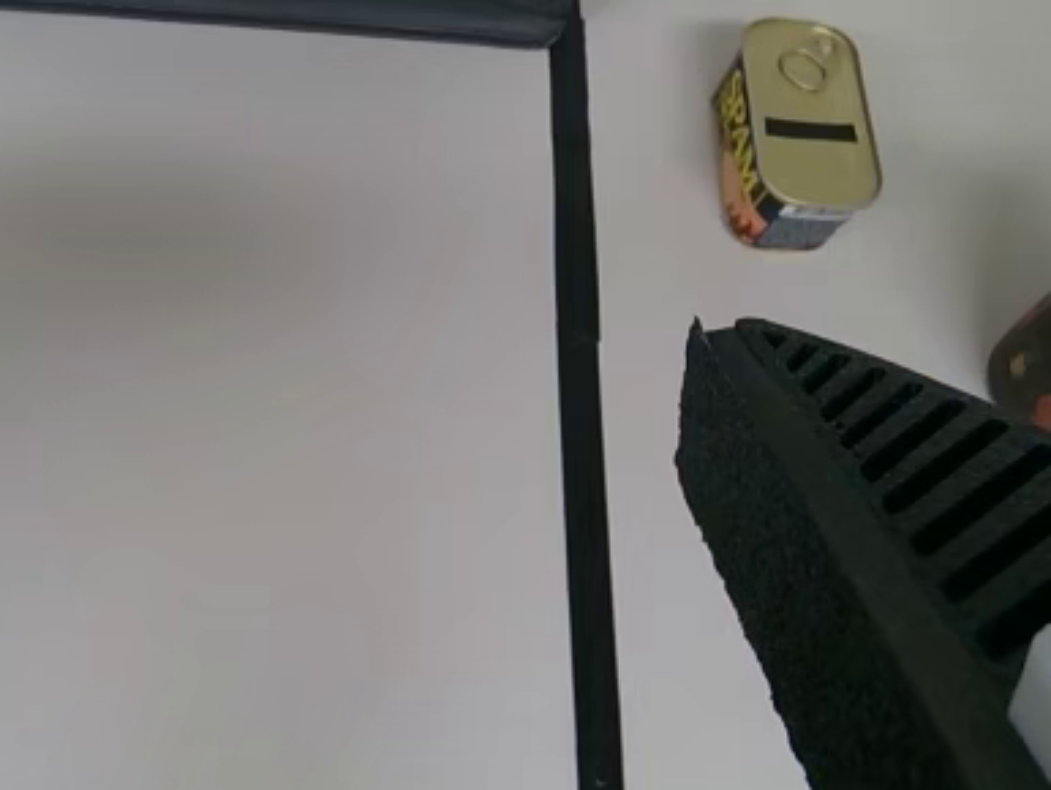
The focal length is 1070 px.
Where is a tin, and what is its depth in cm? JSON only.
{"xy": [801, 170], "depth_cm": 46.5}
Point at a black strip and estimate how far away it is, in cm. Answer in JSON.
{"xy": [570, 110], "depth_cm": 52.6}
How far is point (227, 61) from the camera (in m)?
0.52
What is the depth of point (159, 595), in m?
0.42
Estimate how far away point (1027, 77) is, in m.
0.56
